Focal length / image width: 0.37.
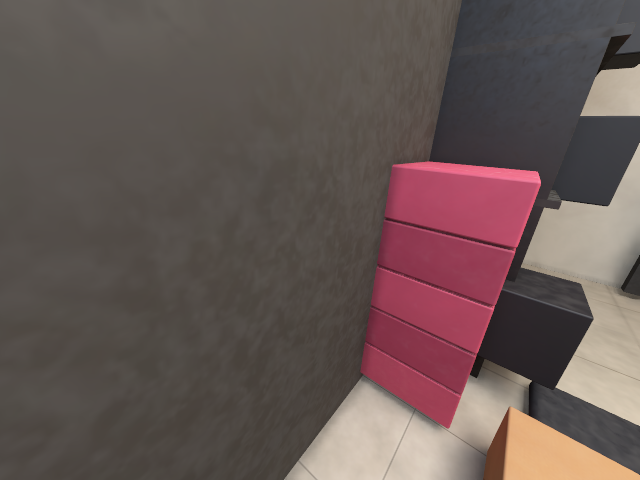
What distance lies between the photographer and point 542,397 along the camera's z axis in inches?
41.69

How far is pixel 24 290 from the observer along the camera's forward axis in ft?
0.788

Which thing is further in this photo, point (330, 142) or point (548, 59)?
point (548, 59)

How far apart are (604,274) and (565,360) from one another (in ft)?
6.640

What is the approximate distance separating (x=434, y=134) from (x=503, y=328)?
836 millimetres

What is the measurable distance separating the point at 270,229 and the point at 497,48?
1040 mm

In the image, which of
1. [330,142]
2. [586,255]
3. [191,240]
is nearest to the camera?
[191,240]

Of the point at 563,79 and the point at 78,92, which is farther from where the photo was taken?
the point at 563,79

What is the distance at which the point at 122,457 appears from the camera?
36.3 centimetres

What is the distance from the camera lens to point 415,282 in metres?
0.871

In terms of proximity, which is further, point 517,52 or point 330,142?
point 517,52

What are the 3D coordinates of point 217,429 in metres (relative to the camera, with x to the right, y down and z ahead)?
(-0.206, 0.380, 0.505)

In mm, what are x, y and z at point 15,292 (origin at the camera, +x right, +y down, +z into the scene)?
(-285, 49, 236)

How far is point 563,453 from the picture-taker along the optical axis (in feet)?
2.330

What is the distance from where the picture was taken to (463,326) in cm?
80.8

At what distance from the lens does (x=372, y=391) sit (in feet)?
3.700

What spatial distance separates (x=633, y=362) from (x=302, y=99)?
2.172 meters

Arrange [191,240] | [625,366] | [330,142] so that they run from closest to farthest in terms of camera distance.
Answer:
1. [191,240]
2. [330,142]
3. [625,366]

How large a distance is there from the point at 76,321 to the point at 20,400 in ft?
0.286

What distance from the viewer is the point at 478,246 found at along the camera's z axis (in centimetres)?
72.2

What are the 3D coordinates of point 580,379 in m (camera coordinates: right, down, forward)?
(1.292, 0.692, 1.250)

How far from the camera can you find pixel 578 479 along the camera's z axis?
655 millimetres

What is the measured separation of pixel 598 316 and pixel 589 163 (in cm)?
137.5
